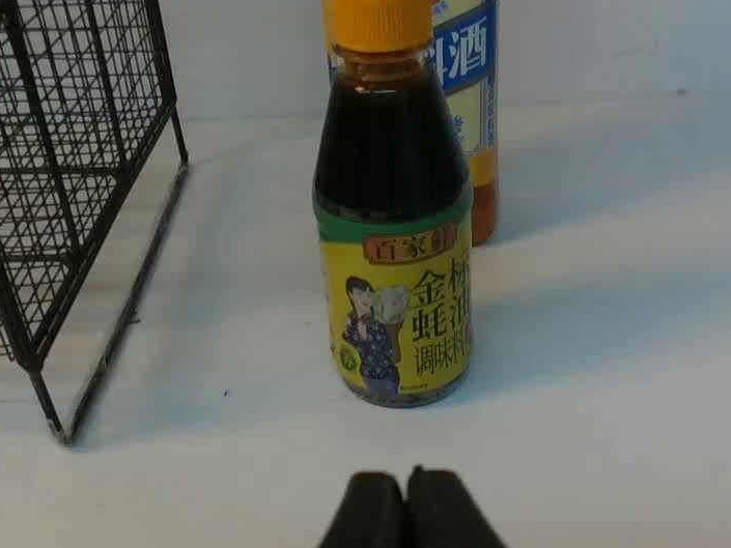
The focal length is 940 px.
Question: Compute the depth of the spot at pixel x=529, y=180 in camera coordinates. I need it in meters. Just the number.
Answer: 0.507

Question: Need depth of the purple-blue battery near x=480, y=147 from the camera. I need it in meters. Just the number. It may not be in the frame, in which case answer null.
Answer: null

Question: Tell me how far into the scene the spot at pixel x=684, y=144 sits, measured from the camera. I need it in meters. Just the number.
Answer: 0.527

